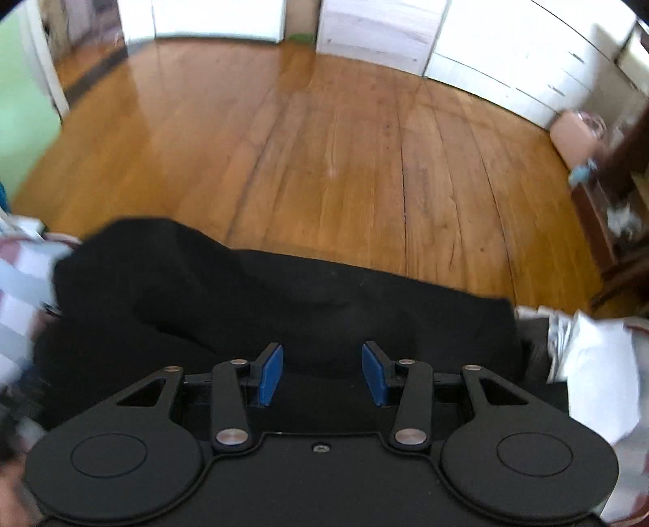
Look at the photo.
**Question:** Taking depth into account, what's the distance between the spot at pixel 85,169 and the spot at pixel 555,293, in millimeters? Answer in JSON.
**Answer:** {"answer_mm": 1296}

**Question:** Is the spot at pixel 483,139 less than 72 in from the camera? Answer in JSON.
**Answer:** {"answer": true}

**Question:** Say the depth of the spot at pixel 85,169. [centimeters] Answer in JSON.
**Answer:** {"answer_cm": 60.5}

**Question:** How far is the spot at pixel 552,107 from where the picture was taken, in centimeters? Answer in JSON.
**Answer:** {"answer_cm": 91.3}

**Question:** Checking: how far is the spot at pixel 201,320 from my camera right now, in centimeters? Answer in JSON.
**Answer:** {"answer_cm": 45.7}

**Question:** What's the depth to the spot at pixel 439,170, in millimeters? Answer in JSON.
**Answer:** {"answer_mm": 732}

